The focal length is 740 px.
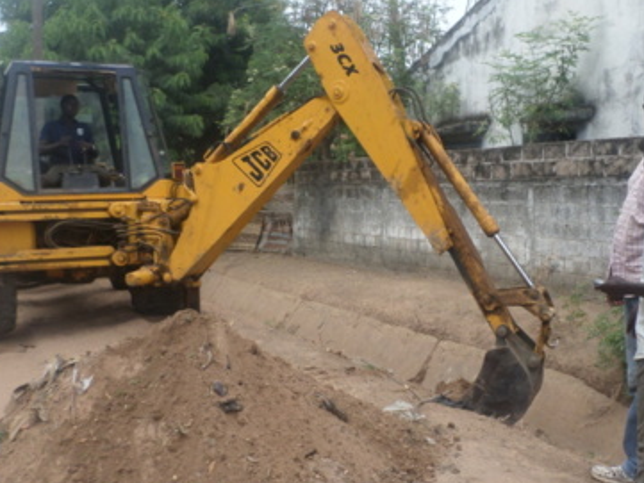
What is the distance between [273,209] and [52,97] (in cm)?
527

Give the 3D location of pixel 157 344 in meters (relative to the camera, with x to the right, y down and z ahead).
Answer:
(-0.92, 0.59, 4.21)

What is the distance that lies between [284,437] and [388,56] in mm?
8658

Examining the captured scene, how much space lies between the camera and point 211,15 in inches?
604

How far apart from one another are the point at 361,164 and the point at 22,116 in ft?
14.7

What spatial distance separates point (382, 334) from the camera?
287 inches

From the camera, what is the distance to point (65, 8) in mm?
14381

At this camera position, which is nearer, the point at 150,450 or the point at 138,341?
the point at 150,450

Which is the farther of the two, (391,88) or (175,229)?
(175,229)

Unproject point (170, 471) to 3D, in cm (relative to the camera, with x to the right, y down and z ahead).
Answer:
(-69, 105, 337)

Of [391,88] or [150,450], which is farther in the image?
[391,88]

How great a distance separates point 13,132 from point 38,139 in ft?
0.71

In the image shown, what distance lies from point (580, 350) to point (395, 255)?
4.09 meters

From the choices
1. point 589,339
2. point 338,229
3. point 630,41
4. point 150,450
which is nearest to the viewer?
point 150,450

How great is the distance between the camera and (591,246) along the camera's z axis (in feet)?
22.3

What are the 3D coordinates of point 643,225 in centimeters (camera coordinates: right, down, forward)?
(152, -8, 344)

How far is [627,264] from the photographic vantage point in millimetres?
3527

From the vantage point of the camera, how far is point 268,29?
12014mm

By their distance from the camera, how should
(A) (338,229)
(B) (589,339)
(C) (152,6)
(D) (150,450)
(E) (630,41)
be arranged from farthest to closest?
(C) (152,6), (A) (338,229), (E) (630,41), (B) (589,339), (D) (150,450)

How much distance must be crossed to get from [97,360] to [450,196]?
17.7 ft

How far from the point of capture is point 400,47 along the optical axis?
11.4 metres

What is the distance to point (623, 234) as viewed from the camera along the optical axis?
354cm

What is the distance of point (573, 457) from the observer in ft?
14.4
